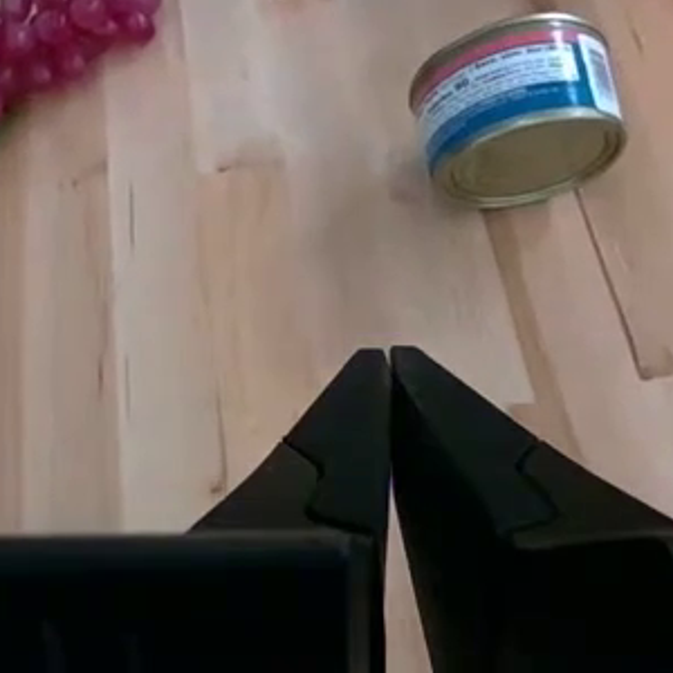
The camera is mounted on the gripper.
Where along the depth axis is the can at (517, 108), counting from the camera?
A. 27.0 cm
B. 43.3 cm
A
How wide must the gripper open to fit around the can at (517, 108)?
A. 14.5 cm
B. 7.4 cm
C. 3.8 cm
B
